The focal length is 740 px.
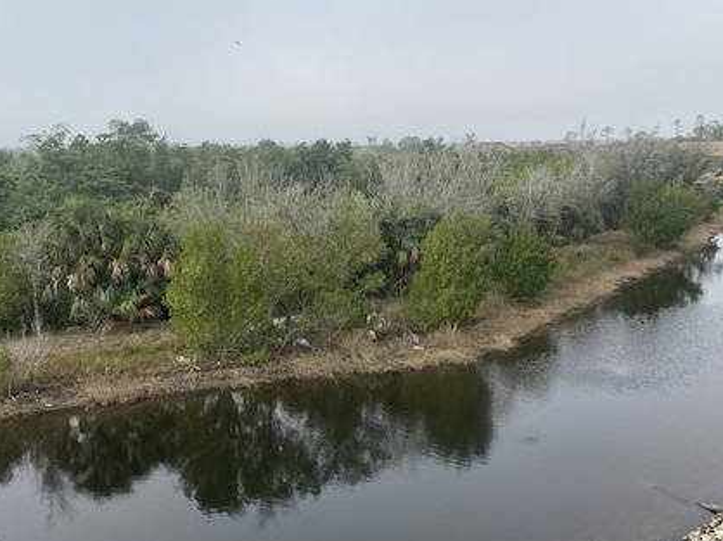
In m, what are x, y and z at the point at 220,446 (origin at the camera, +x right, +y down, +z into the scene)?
(-4.16, 5.25, 22.49)

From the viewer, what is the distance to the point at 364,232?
95.5 feet

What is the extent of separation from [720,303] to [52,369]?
3151 cm

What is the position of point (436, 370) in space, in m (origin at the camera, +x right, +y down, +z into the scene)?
(2.88, 3.82, 28.09)

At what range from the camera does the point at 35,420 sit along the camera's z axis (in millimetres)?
23835

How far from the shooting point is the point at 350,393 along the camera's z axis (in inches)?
1029

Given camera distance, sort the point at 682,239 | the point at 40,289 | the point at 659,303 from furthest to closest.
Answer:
the point at 682,239 → the point at 659,303 → the point at 40,289

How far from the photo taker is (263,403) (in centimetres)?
2546

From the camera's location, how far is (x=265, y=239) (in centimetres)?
2799

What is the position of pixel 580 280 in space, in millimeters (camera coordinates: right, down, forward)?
(12470, 579, 41361)

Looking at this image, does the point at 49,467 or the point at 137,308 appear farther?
the point at 137,308

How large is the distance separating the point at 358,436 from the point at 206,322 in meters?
7.17

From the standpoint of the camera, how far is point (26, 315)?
29.2 m

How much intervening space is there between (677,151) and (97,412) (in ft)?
193

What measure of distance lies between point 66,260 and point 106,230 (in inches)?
71.7

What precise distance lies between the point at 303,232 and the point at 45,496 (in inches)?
509

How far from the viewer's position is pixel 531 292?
35.7 meters

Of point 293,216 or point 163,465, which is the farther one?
point 293,216

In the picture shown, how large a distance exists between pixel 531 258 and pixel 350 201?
29.7 feet

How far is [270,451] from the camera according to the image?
21976 mm

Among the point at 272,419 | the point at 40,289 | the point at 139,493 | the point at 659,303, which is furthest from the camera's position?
the point at 659,303

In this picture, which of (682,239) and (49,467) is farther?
(682,239)

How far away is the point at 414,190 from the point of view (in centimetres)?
3591
